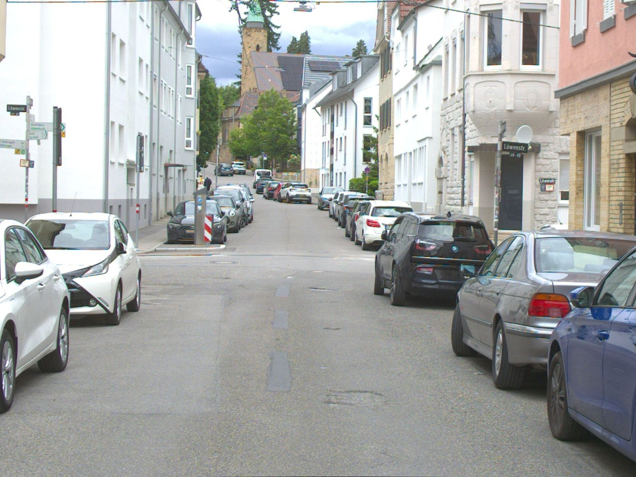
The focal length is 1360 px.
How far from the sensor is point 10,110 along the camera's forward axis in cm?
4053

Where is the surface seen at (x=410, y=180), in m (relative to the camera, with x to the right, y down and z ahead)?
(4.85, -3.02, 71.15)

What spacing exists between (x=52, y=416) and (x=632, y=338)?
4.61m

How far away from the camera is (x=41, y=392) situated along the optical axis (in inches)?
448

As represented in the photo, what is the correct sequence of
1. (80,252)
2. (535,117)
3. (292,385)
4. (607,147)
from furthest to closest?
1. (535,117)
2. (607,147)
3. (80,252)
4. (292,385)

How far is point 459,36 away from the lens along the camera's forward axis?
50.1 meters

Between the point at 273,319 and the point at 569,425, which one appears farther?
the point at 273,319

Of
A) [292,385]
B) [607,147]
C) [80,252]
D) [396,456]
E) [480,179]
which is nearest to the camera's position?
[396,456]

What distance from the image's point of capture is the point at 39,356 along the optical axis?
10934 millimetres

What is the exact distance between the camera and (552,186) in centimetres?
4018

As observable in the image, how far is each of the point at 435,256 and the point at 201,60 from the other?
5374 centimetres

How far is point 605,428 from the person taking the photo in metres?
8.23

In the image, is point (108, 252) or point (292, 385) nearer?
point (292, 385)

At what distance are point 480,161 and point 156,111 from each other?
14458 mm

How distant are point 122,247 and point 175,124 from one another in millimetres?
44295

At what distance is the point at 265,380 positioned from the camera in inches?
481

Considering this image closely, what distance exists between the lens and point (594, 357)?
8231 millimetres

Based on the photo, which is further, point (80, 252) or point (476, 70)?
point (476, 70)

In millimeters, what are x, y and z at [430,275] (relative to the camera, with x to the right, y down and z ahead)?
(1806, 589, 21894)

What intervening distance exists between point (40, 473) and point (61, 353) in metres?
4.25

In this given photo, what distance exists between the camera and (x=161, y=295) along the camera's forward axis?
23.6m

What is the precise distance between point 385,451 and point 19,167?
110 ft

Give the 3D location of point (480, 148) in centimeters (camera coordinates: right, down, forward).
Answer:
(536, -295, 4497)
